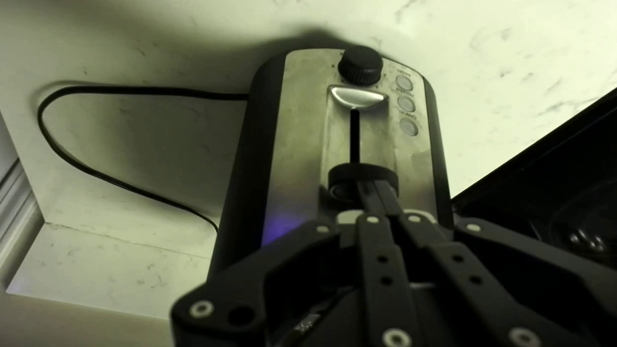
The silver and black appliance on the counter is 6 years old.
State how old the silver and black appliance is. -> The silver and black appliance is 6 years old.
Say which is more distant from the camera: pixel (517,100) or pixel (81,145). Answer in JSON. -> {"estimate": "pixel (81,145)"}
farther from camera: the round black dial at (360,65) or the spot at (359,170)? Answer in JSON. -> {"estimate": "round black dial"}
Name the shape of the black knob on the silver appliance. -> Round
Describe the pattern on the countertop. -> The pale countertop has faint grey, marble-like veins.
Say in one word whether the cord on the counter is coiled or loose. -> Loose
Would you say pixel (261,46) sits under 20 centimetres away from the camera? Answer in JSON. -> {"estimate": false}
